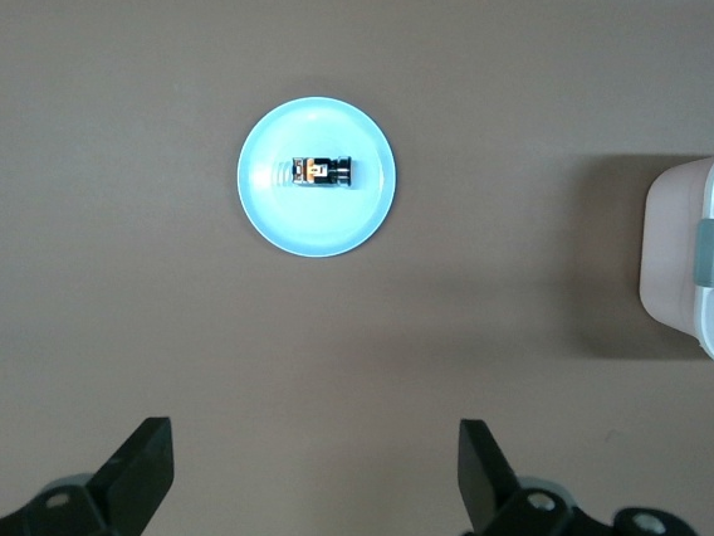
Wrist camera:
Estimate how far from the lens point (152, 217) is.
58.1 centimeters
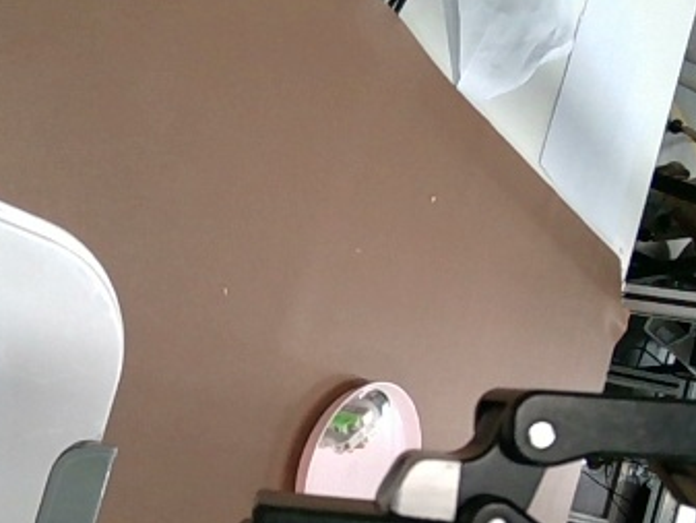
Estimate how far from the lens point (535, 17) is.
94.7 centimeters
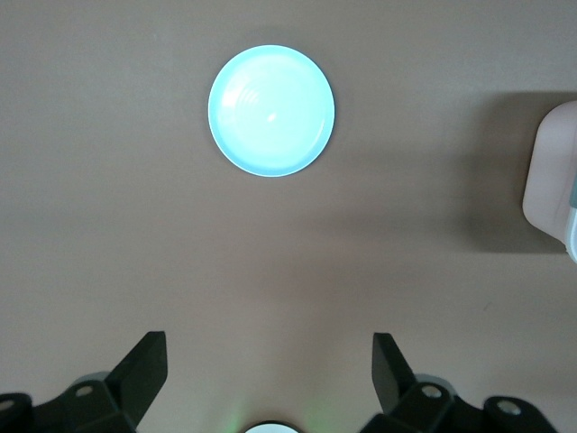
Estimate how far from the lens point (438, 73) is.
51.2 centimeters
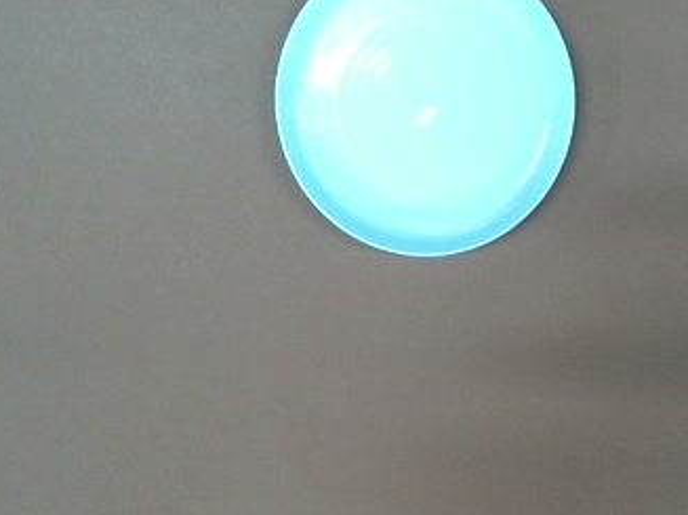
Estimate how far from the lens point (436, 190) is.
53.6 centimeters
